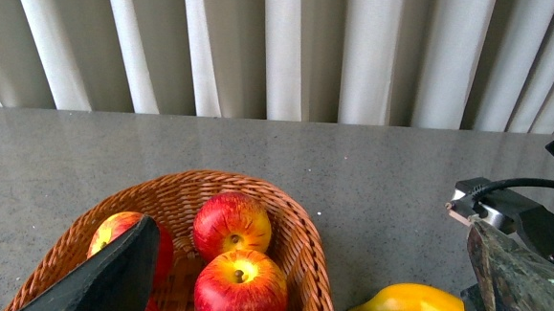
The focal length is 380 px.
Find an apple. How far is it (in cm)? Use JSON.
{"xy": [240, 288], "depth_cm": 27.3}
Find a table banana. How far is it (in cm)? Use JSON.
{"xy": [423, 309], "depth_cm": 32.6}
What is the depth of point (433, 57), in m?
0.623
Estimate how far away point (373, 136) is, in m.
0.649
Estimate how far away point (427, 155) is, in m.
0.597
